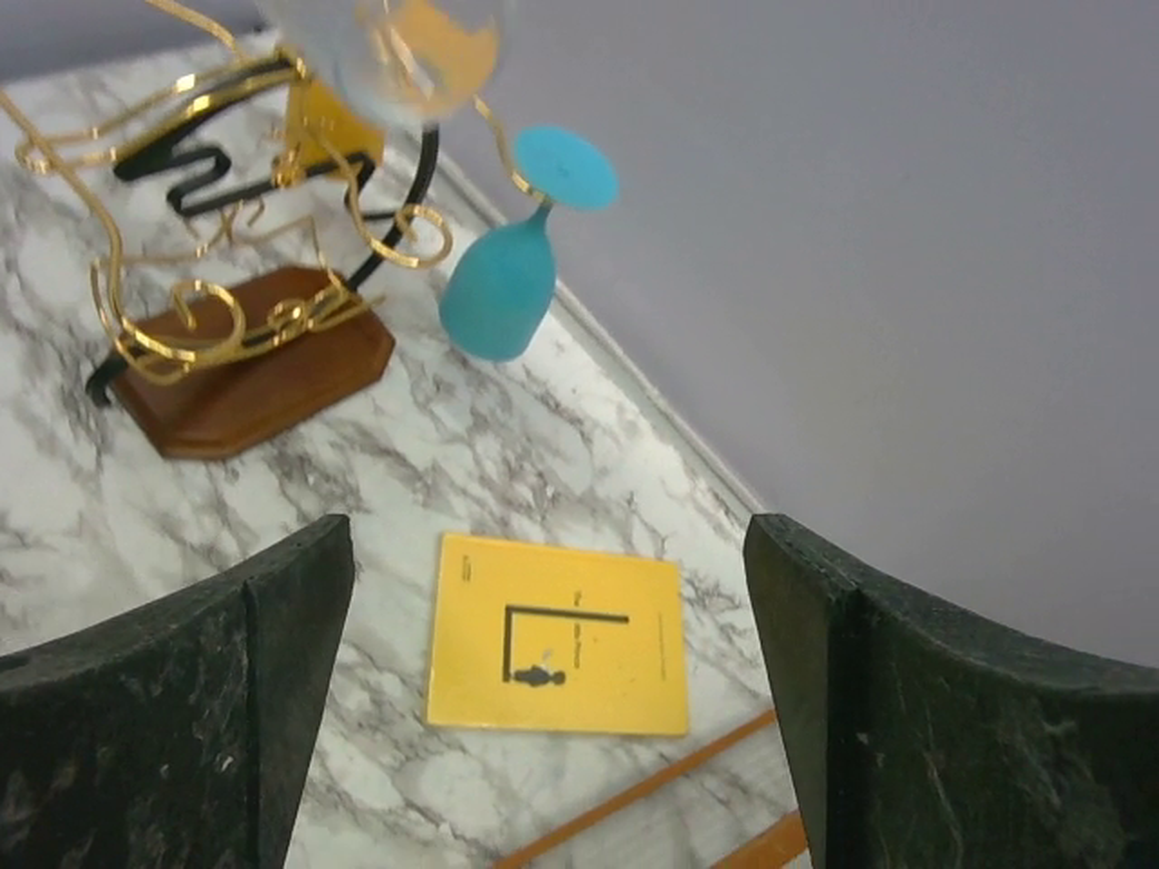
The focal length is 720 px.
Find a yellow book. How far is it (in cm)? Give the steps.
Position in the image: (553, 638)
Opposite edges: (433, 629), (681, 642)
Span in the image = √((681 - 433)² + (642 - 629)²) = 248 px
True span ≈ 21.2 cm
Distance = focal length · true span / span in the image = 720 · 21.2 / 248 = 61.5 cm
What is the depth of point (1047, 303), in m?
0.477
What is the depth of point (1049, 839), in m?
0.061
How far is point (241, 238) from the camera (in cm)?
64.7
